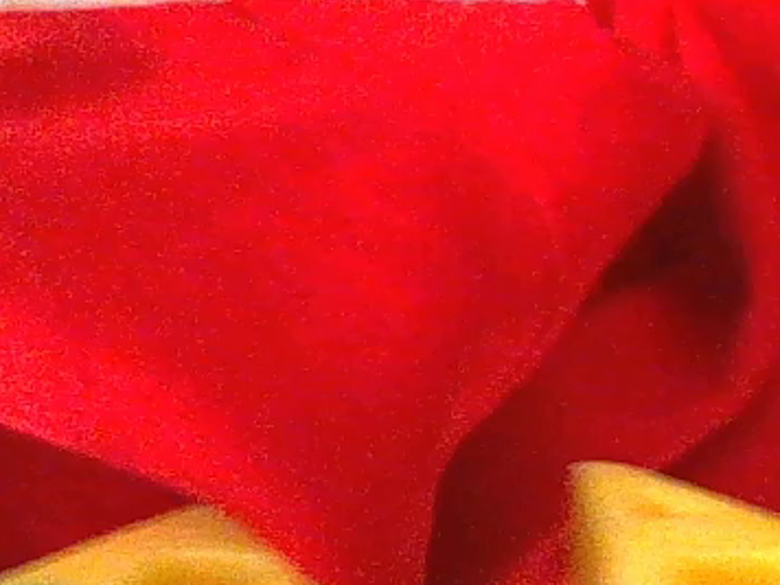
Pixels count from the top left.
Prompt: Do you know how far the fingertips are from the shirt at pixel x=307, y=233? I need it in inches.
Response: The gap is 1.5 in.

